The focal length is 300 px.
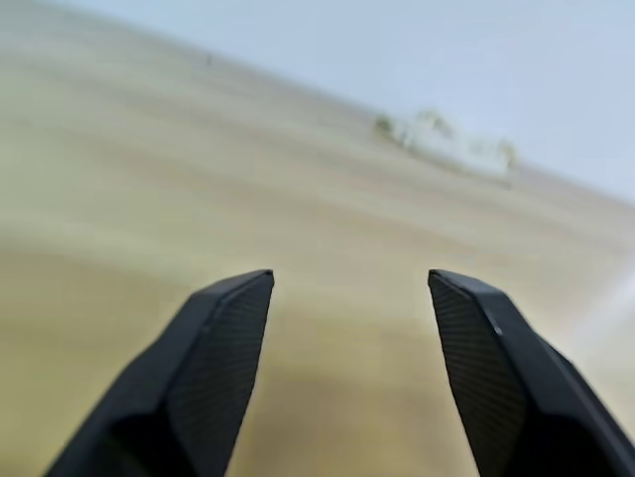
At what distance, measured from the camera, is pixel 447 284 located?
84 mm

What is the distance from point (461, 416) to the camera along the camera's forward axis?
75mm

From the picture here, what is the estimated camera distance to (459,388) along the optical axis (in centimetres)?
7.6

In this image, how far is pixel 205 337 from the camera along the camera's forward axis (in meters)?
0.060

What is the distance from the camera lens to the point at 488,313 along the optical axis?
0.215 feet

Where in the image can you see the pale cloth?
[448,140]

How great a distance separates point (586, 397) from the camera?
55 mm

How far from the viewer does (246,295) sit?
0.262ft

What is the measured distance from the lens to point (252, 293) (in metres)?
0.084
